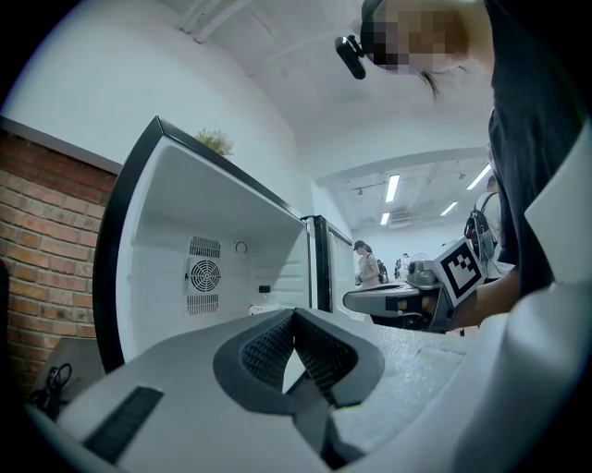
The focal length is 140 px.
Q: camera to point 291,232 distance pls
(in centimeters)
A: That's 41.9 cm.
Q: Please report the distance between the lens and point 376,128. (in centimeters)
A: 127.4 cm, roughly.
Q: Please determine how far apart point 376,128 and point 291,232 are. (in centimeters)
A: Approximately 181.9 cm.
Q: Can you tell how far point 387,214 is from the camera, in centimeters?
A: 407.6 cm from the camera.
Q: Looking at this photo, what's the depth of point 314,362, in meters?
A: The camera is 0.073 m from point 314,362.
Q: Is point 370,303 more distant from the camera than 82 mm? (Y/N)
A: Y
